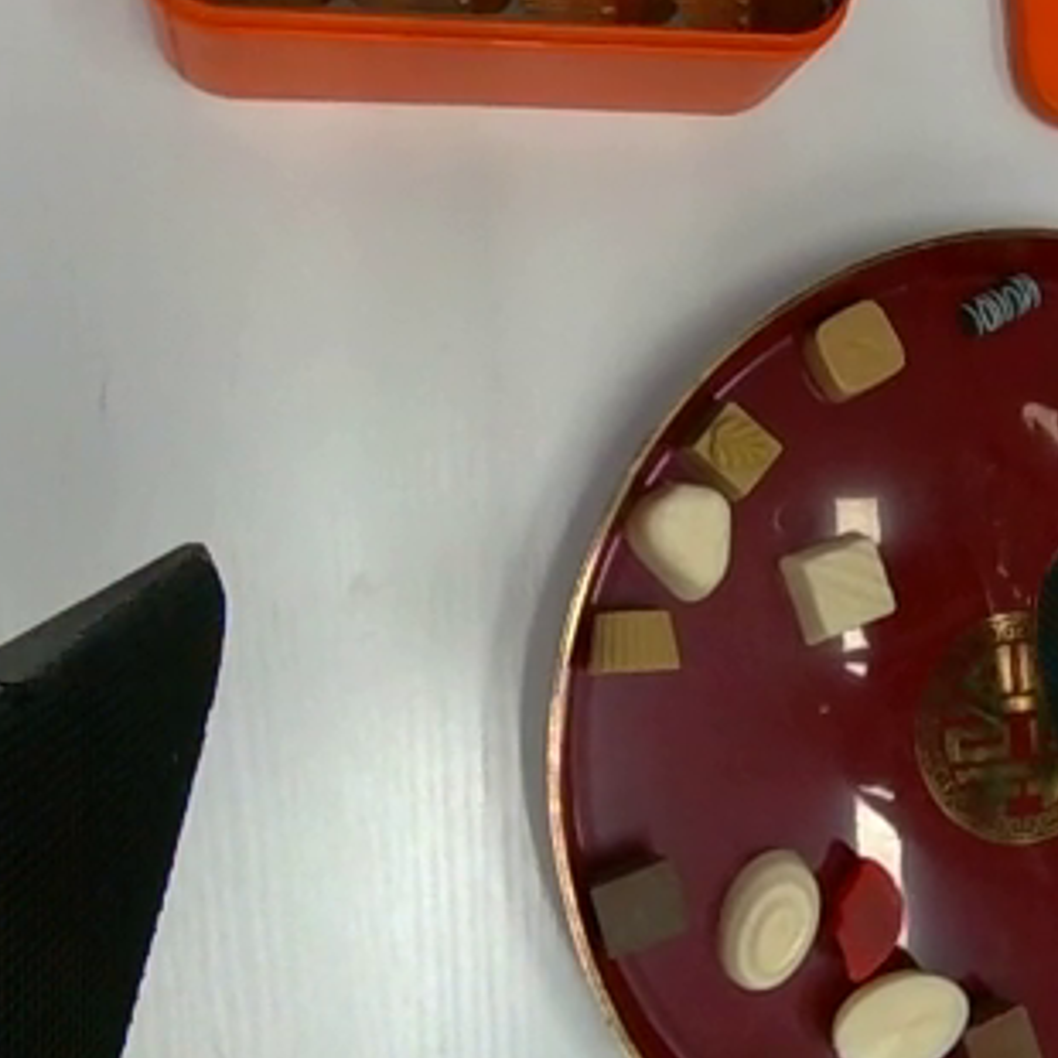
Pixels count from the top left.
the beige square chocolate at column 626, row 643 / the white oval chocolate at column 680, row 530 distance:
3.4cm
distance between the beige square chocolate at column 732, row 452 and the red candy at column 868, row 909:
13.6cm
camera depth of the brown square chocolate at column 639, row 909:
36.0cm
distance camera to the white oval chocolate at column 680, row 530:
37.4cm
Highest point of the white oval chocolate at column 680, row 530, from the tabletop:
1.8cm
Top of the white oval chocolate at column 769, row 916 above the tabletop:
1.7cm
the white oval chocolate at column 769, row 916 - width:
2.7cm
